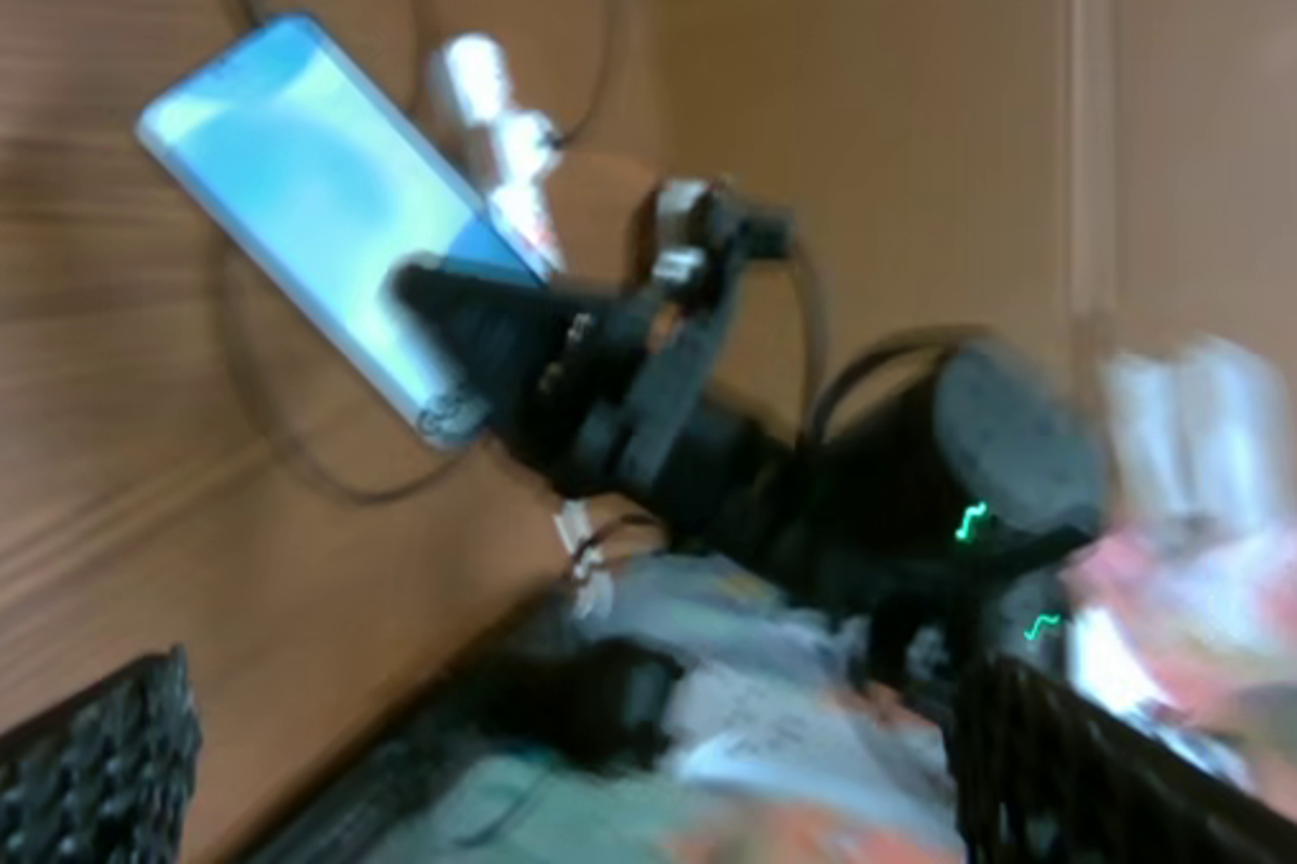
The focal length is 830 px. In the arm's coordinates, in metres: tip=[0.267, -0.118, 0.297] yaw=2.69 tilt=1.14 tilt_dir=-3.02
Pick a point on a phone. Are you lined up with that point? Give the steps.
Phone: at (276, 133)
Spot straight below the gripper: left of the image
Gap right in the image ~ 0.116 m
Gap up in the image ~ 0.139 m
Image right, in the arm's axes = (cos(yaw), sin(yaw)) = (cos(2.69), sin(2.69)) = (-0.900, 0.436)
Image up, in the arm's axes = (-sin(yaw), cos(yaw)) = (-0.436, -0.900)
Move = gap right * image right + gap up * image up = 0.116 * (-0.900, 0.436) + 0.139 * (-0.436, -0.900) = (-0.165, -0.075) m
New position = tip + move = (0.267, -0.118) + (-0.165, -0.075) = (0.102, -0.193) m
Distance to move = sqrt((-0.165)**2 + (-0.075)**2) = 0.181 m
Lined up (within 0.02 m)? 0.181 >= 0.02, so no
